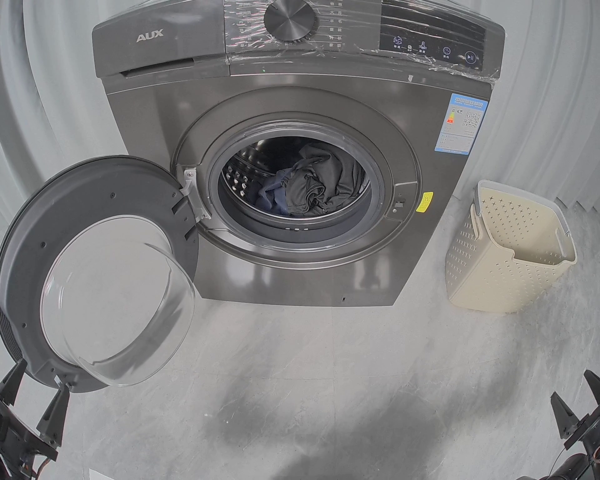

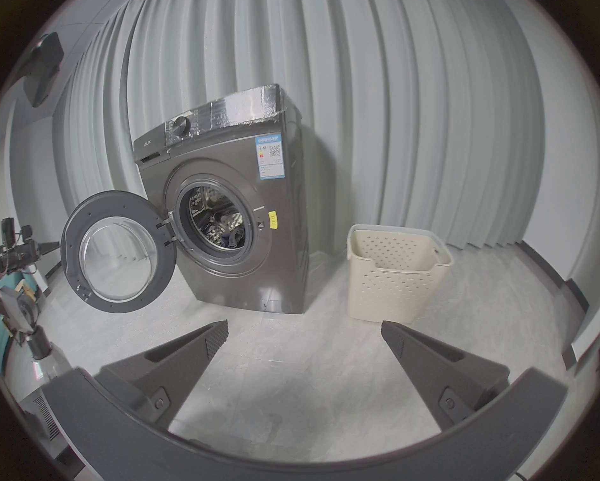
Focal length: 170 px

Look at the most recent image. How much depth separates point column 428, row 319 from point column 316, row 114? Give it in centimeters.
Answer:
Estimated 11.7 cm.
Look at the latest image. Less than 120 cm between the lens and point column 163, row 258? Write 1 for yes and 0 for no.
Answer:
1
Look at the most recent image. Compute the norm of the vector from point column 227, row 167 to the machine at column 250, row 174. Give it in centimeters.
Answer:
7.5 cm or so.
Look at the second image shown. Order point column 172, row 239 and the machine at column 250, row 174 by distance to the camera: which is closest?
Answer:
The machine at column 250, row 174 sits closer.
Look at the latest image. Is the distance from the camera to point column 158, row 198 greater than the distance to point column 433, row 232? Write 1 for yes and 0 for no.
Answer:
0
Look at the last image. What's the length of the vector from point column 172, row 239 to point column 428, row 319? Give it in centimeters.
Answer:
Estimated: 116.4 cm.
